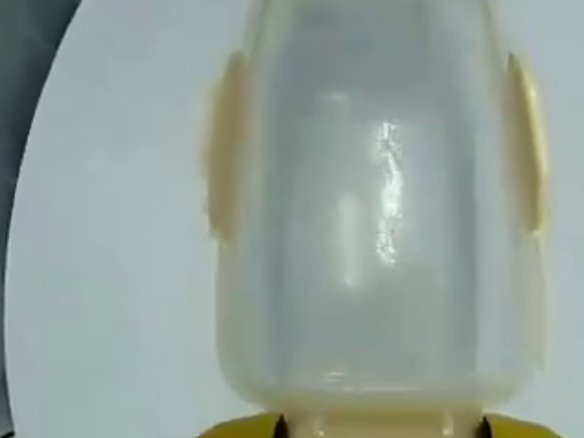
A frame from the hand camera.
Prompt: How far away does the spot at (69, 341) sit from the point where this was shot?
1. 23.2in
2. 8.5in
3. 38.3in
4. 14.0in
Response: 2. 8.5in

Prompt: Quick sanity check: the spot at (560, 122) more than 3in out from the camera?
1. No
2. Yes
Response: 2. Yes

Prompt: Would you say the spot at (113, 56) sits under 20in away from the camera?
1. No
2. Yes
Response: 2. Yes

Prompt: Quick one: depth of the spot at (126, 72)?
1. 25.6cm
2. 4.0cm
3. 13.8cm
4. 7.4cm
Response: 1. 25.6cm

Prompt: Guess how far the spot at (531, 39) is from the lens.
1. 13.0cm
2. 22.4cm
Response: 2. 22.4cm

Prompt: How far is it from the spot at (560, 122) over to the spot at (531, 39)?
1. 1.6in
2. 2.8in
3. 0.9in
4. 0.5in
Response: 2. 2.8in

